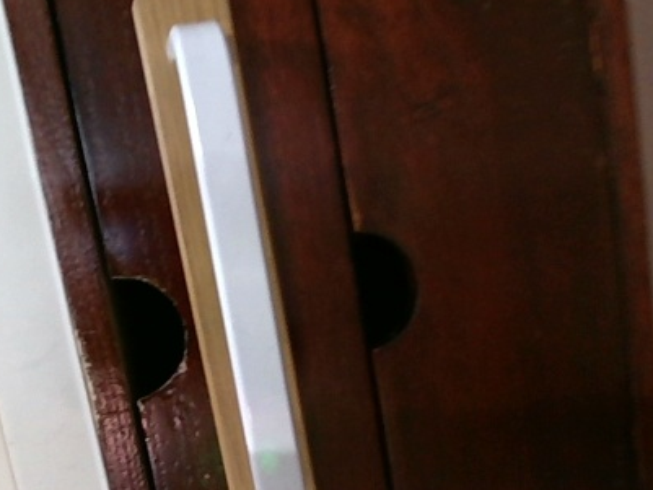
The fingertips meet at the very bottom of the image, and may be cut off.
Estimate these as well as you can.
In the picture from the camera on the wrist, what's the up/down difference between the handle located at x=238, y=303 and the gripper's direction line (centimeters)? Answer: Estimate: 4.4cm up.
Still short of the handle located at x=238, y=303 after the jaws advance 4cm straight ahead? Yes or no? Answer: no
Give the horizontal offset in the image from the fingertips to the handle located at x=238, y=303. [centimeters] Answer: Estimate: 0.4cm to the right.
